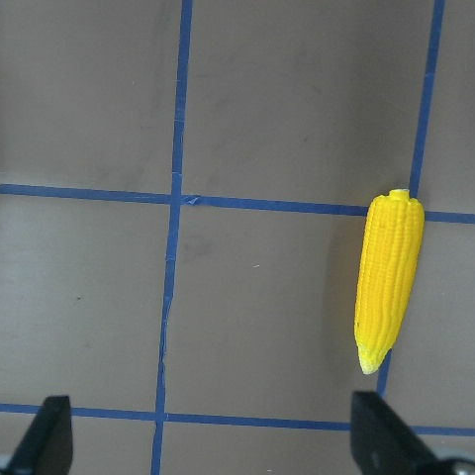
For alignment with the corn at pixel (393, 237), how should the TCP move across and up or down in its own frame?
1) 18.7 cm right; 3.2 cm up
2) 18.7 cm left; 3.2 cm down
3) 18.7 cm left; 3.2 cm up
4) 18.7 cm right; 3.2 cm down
1
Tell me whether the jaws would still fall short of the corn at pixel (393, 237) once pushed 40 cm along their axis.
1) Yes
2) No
2
